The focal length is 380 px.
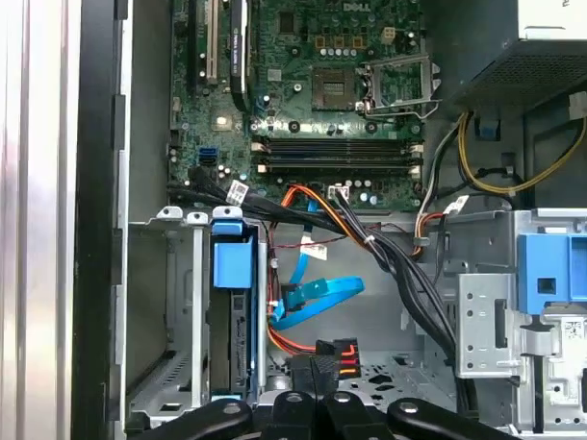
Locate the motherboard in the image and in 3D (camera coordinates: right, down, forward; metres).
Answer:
[318, 97], at (0.024, -0.119, 0.373)

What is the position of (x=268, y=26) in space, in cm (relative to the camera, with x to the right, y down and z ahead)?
(-2.4, -19.1, 37.6)

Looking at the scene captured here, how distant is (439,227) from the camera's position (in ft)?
1.066

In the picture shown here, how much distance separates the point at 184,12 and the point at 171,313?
11.29 inches

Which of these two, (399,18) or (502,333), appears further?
(399,18)

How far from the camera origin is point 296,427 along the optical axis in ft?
0.311

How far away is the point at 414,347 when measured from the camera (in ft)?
1.225

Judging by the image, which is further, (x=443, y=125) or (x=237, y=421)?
(x=443, y=125)

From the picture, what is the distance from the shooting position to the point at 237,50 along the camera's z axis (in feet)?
1.012

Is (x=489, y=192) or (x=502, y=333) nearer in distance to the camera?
(x=502, y=333)

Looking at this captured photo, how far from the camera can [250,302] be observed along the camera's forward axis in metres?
0.230

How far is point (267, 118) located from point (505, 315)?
0.260 m

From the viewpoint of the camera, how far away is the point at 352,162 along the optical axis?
352 mm

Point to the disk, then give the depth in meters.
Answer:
(240,318), 0.225 meters

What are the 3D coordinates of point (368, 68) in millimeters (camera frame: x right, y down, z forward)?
(73, -148, 375)

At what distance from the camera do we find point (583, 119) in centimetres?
32.6

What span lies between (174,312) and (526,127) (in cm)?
38.7

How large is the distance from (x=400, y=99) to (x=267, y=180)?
5.96 inches

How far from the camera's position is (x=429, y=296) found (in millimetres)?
270
